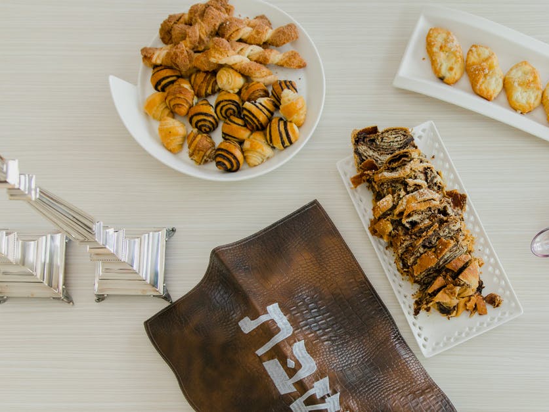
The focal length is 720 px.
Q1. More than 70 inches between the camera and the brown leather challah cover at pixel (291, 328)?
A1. Nope

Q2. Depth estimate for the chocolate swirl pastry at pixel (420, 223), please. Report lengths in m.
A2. About 0.919 meters

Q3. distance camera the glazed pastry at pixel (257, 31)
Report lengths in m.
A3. About 0.998 meters

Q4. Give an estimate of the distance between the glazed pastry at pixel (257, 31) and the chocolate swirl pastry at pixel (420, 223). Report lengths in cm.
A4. About 35.3 centimeters

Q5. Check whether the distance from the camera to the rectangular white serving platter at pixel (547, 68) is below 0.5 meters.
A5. Nope

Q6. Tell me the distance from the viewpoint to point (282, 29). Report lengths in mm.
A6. About 1004 millimeters

